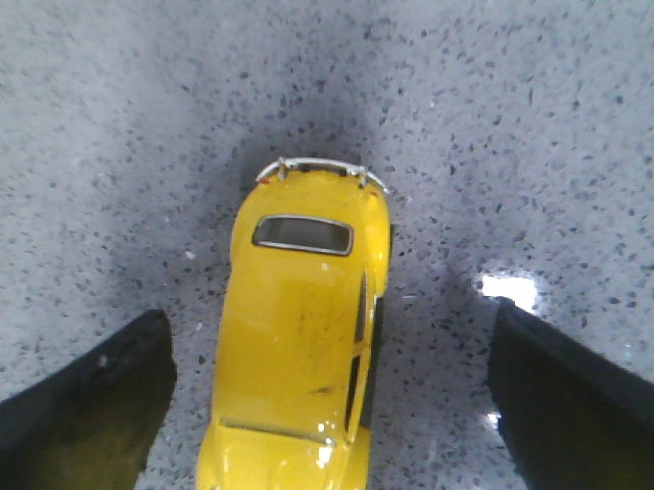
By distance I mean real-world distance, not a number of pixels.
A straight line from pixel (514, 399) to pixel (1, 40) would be eight inches long.
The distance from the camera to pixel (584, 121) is six inches.
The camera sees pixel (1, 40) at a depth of seven inches.
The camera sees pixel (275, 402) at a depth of five inches.
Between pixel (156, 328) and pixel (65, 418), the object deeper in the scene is pixel (156, 328).
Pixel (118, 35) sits seven inches from the camera.
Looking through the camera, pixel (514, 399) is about four inches away.
